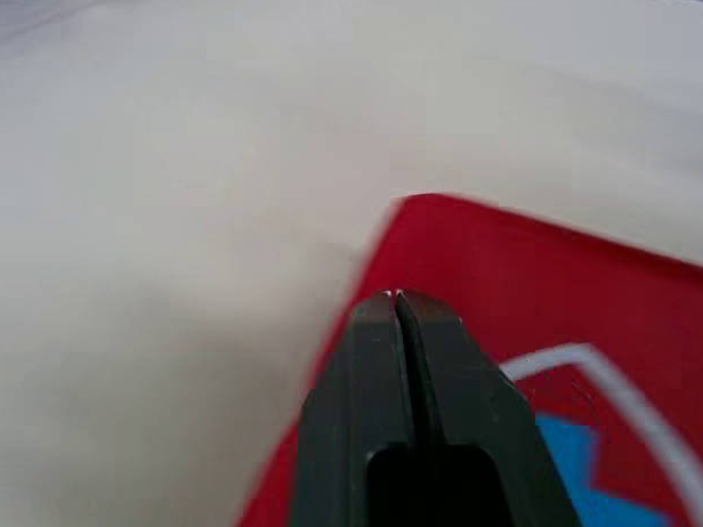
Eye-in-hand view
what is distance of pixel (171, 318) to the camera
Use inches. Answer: 6
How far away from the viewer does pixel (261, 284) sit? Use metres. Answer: 0.15
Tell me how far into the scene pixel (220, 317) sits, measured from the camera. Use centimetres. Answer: 14
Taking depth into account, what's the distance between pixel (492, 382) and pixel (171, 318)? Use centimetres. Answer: 11
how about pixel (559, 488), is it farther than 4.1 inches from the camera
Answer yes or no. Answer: no
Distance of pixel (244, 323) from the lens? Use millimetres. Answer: 144
